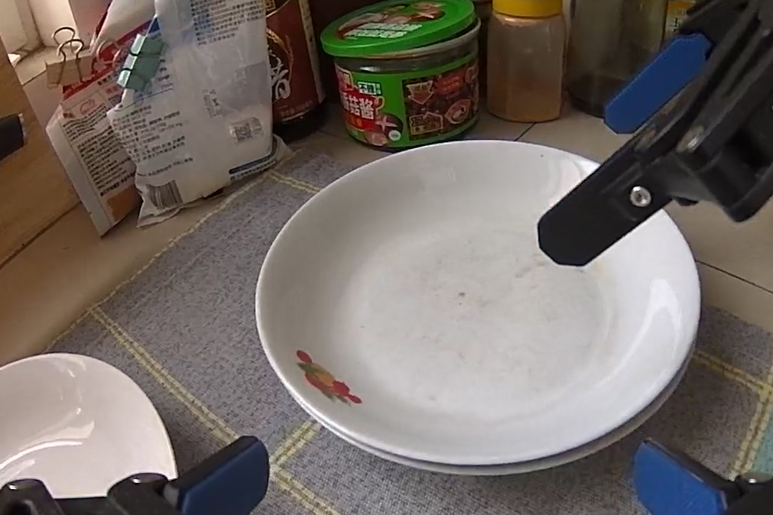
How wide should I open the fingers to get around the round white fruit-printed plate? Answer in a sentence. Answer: In reality, the round white fruit-printed plate is 17.0 cm wide.
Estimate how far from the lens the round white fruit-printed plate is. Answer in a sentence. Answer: The distance between the lens and the round white fruit-printed plate is 25.6 cm.
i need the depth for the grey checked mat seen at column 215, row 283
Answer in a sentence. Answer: In this image, the depth of the grey checked mat is roughly 28.3 cm.
